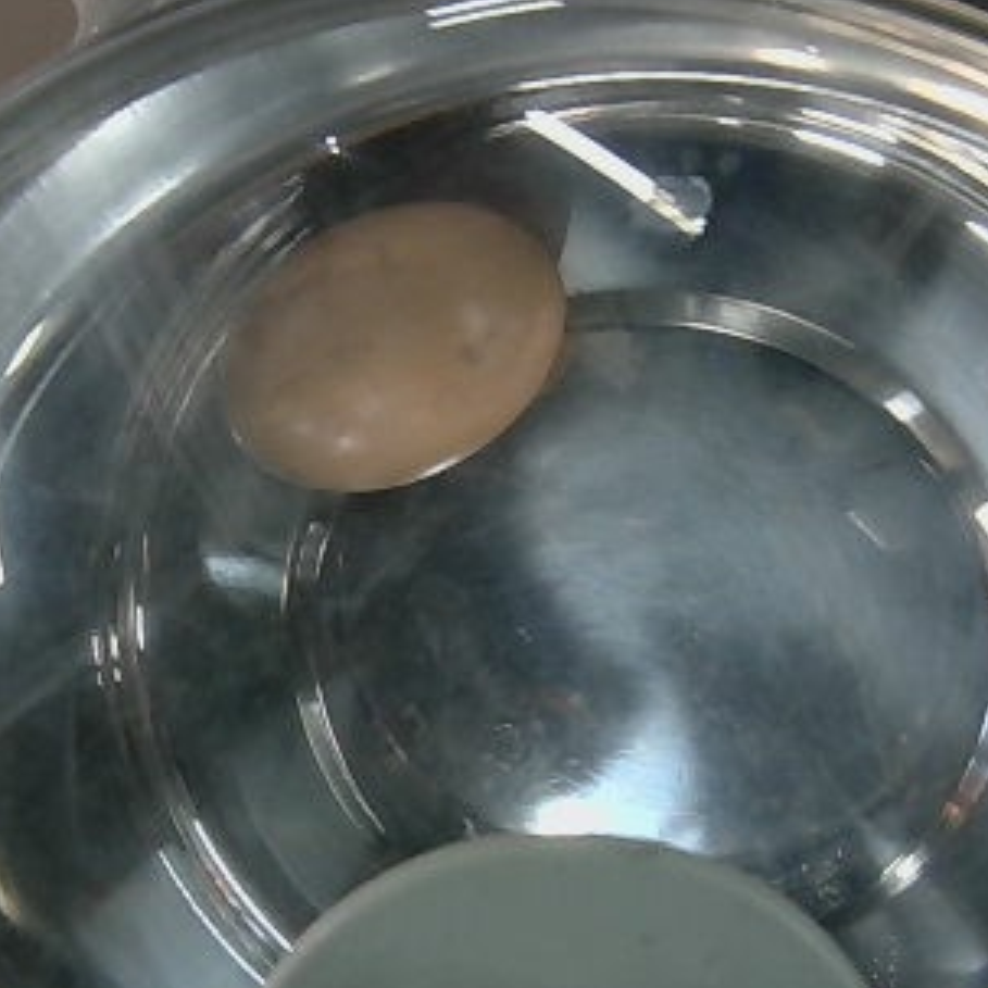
Q1. Hey, how wide's the egg (millimeters)? Leave out the unit.
A1. 58

Q2. So how far is the lid at (x=963, y=552) from the egg at (x=396, y=344) (millimeters)? Leave out the unit.
A2. 109

